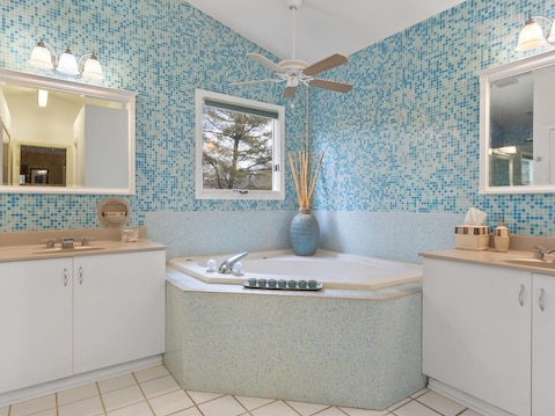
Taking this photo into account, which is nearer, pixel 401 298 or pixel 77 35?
pixel 401 298

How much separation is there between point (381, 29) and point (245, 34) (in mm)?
1222

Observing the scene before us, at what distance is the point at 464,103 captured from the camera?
242 cm

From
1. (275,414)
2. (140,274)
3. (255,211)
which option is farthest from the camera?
(255,211)

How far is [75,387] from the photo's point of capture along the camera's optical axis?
2062 millimetres

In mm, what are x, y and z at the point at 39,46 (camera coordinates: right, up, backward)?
(-1545, 1047, -2194)

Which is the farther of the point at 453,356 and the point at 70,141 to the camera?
the point at 70,141

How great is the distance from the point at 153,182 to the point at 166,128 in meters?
0.46

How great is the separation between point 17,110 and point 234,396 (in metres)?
2.27

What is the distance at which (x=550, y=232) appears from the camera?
2058 millimetres

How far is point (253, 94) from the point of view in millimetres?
3314

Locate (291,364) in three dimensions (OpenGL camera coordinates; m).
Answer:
(0.07, -0.86, -1.94)

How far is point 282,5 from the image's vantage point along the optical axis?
8.78 feet

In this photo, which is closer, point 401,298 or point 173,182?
point 401,298

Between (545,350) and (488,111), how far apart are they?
4.74 ft

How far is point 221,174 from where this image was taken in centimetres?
326

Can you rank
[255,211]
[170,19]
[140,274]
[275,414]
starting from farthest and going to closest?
[255,211]
[170,19]
[140,274]
[275,414]

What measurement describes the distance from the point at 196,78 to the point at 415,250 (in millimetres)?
2297

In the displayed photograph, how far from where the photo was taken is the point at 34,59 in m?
2.17

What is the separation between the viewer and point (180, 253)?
2907 millimetres

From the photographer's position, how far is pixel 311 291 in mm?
1972

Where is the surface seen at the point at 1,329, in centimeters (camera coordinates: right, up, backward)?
(-146, -64, -181)

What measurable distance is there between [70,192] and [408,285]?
234 centimetres
